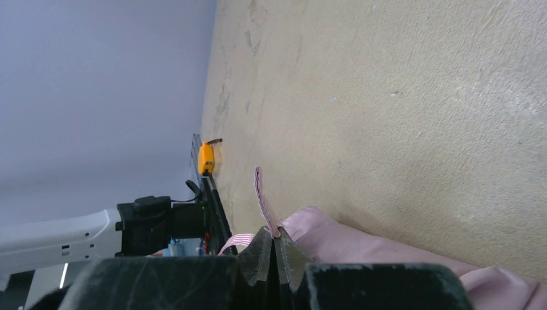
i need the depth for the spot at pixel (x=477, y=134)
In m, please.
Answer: Approximately 0.106 m
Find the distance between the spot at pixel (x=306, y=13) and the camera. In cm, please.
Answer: Approximately 23.4 cm
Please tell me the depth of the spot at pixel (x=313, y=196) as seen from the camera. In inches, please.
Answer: Approximately 8.3 in
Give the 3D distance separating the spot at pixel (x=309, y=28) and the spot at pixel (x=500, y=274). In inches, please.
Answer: Approximately 8.0 in
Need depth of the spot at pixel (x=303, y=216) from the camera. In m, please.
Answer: Approximately 0.183 m
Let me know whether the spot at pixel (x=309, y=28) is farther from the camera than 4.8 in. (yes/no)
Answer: Yes
